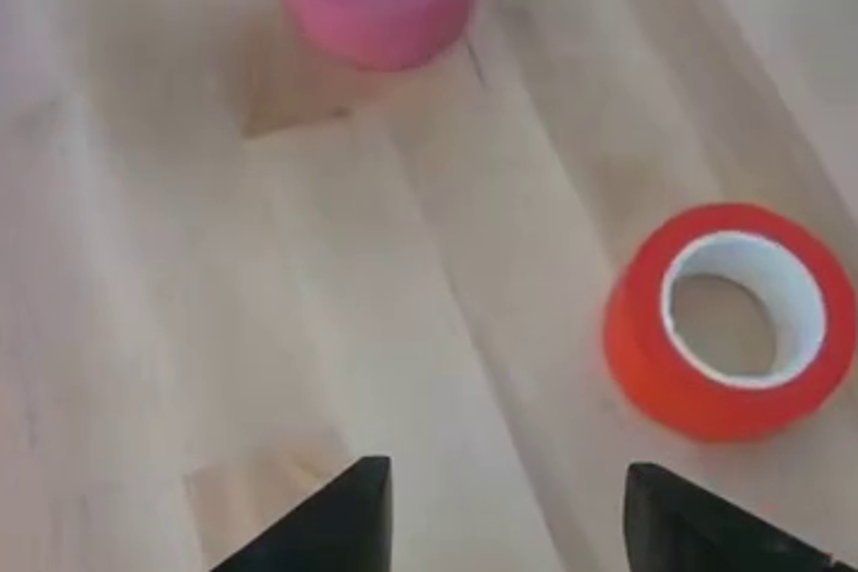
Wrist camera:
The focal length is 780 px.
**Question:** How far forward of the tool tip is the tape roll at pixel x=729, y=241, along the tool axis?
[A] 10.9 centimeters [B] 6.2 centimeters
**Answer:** [A] 10.9 centimeters

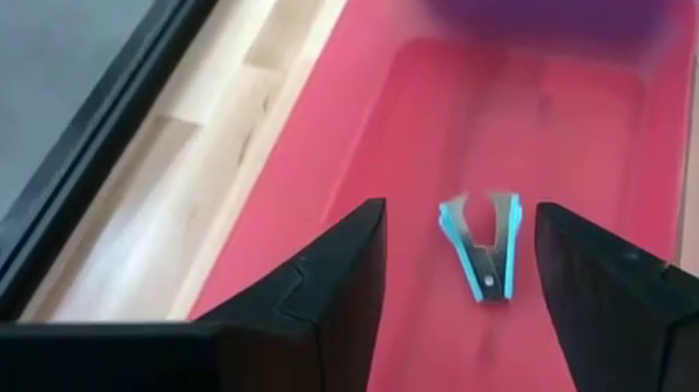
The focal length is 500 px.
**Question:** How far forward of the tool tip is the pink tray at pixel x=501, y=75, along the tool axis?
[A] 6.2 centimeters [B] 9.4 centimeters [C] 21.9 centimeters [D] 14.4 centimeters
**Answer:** [C] 21.9 centimeters

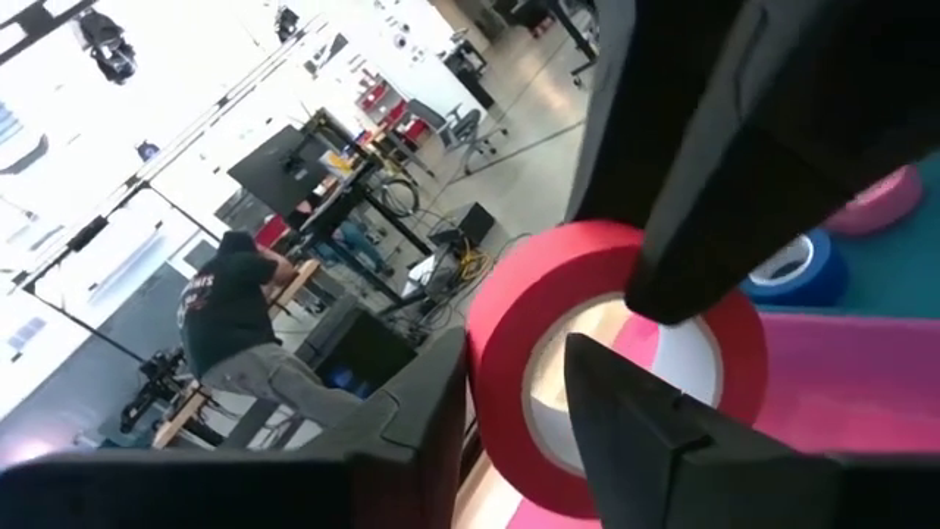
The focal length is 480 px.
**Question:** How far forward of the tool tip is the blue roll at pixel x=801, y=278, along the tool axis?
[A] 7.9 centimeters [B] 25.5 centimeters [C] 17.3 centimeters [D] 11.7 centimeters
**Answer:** [C] 17.3 centimeters

